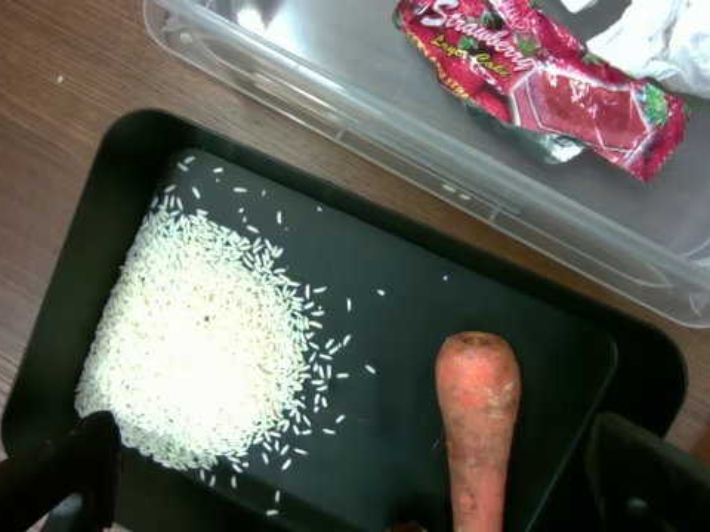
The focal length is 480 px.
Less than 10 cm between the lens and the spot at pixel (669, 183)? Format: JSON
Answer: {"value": false}
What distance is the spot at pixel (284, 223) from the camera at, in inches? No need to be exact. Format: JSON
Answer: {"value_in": 10}
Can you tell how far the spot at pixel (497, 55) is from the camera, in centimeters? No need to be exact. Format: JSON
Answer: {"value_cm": 21}
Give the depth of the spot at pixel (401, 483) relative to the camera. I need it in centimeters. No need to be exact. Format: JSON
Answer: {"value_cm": 25}
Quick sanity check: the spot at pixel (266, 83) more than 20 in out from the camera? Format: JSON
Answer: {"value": false}
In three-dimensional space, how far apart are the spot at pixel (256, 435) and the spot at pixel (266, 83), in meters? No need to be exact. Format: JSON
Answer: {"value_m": 0.18}
